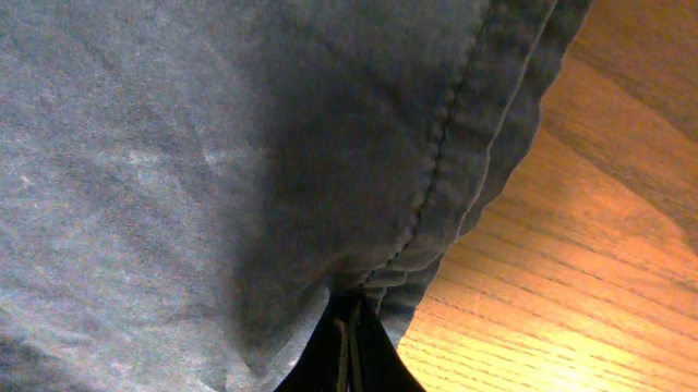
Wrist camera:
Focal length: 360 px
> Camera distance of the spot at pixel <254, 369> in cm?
Close to 11.3 centimeters.
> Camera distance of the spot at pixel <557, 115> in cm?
Close to 7.6 centimeters.
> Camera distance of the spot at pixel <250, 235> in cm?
Close to 9.5 centimeters.
